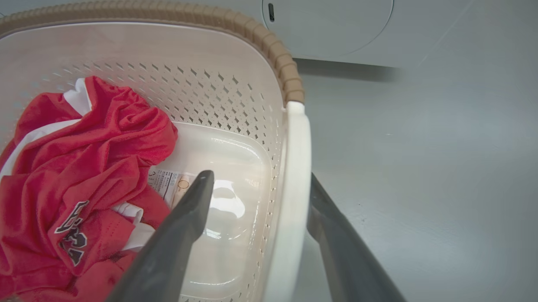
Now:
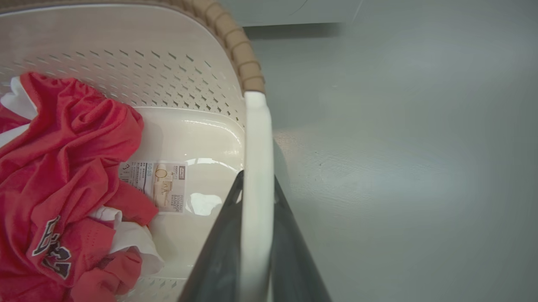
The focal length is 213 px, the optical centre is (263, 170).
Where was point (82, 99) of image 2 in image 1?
[132, 105]
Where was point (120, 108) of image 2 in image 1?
[163, 117]
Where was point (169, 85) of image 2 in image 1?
[209, 104]
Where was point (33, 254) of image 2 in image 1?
[56, 231]
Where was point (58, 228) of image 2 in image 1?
[83, 213]
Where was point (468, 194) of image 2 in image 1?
[484, 237]
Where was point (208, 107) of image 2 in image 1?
[238, 129]
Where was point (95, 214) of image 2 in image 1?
[118, 208]
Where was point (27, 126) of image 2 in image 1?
[78, 120]
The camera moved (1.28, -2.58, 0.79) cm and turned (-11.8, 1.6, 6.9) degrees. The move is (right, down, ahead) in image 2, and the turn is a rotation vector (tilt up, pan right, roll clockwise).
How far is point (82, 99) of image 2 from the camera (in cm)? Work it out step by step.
Match in image 1: (132, 105)
Lens distortion: small
With the camera's turn undone = (132, 105) rotated by (11.8, -1.6, -6.9) degrees = (102, 70)
Shift in y = 70 - 99 = -29 px
Pixels from centre = 70 - 170 = -100 px
Depth = (focal length * move down - pixels from centre * move ahead) / shift = (213 * (-2.58) - (-100) * 0.79) / (-29) = (-549.54 - (-79)) / (-29) = -470.54 / (-29) = 16.2 cm
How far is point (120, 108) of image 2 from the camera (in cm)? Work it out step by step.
Match in image 1: (163, 117)
Lens distortion: small
With the camera's turn undone = (163, 117) rotated by (11.8, -1.6, -6.9) degrees = (139, 80)
Shift in y = 80 - 108 = -28 px
Pixels from centre = 80 - 170 = -90 px
Depth = (focal length * move down - pixels from centre * move ahead) / shift = (213 * (-2.58) - (-90) * 0.79) / (-28) = (-549.54 - (-71.1)) / (-28) = -478.44 / (-28) = 17.1 cm
